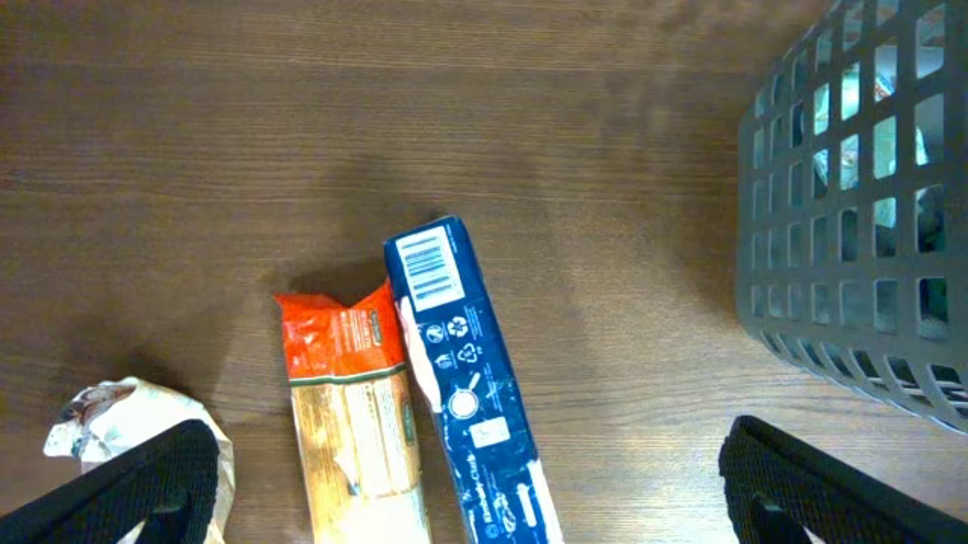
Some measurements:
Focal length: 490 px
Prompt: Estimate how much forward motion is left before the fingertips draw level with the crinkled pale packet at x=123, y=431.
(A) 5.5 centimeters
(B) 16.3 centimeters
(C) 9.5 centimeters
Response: (B)

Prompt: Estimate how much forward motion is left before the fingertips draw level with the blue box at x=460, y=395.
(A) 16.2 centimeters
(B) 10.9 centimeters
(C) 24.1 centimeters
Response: (A)

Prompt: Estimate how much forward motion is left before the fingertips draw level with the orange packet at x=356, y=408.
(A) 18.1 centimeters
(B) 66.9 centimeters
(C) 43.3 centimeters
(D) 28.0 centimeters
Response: (A)

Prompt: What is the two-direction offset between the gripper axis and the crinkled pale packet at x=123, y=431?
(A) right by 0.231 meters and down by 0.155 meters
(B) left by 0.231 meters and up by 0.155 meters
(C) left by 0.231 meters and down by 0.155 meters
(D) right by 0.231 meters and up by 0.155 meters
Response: (C)

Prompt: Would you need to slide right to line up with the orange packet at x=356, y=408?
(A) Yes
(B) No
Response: (B)

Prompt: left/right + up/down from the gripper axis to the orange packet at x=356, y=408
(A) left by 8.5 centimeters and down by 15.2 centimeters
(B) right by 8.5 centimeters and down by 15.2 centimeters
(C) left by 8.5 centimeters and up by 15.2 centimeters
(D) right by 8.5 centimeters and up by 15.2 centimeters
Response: (A)

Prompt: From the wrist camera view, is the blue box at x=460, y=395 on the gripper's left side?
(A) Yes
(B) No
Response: (A)

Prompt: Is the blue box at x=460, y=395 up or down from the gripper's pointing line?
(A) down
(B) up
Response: (A)

